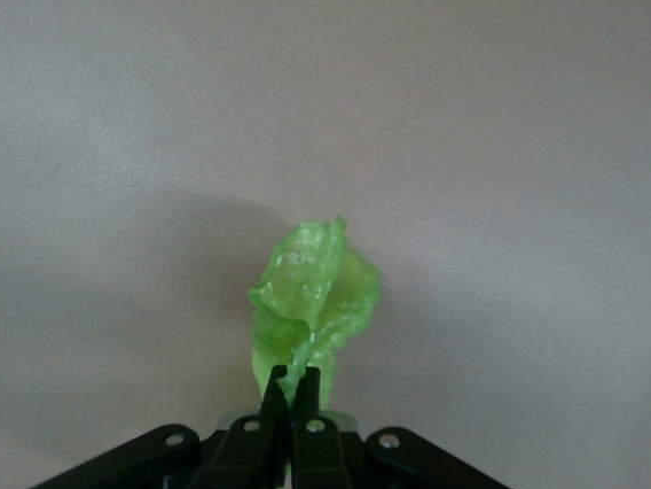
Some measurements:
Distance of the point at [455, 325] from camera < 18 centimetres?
no

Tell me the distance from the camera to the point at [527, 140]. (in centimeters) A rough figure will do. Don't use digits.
twenty-five centimetres

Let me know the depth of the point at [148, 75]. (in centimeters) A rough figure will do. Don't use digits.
twenty-one centimetres

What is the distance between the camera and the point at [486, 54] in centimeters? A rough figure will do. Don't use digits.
twenty-four centimetres

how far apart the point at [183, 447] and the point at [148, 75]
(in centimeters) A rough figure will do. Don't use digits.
seventeen centimetres

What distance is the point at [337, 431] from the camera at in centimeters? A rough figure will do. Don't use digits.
twelve centimetres

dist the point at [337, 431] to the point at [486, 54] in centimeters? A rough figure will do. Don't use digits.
twenty-two centimetres

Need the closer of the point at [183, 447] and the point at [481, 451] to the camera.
the point at [183, 447]

